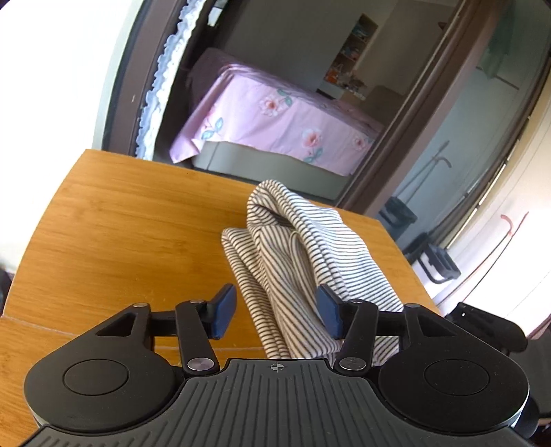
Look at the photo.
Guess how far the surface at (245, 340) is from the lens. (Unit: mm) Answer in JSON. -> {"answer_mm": 207}
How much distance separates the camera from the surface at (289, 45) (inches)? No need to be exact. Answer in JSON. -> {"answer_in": 105}
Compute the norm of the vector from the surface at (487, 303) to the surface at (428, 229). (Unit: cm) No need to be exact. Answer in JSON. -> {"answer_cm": 60}
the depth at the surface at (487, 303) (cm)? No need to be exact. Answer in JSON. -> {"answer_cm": 101}
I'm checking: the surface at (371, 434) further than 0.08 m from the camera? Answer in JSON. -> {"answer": false}
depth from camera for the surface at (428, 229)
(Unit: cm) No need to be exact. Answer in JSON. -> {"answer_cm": 141}
